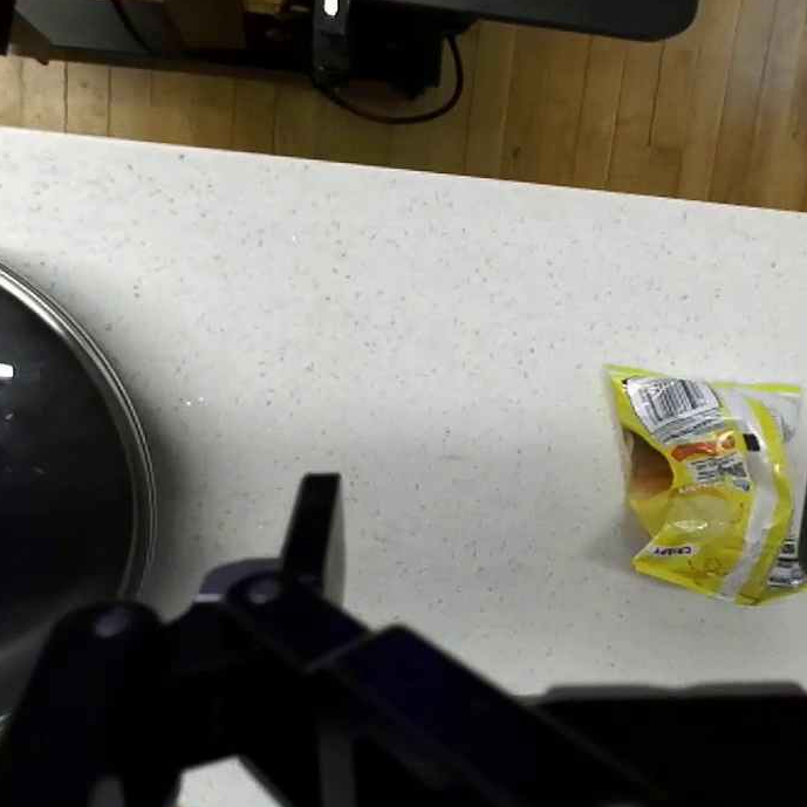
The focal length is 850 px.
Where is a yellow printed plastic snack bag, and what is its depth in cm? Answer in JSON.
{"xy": [710, 431], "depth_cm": 47.6}
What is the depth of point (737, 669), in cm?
57.2
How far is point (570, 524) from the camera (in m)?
0.53
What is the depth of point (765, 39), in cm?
138.0
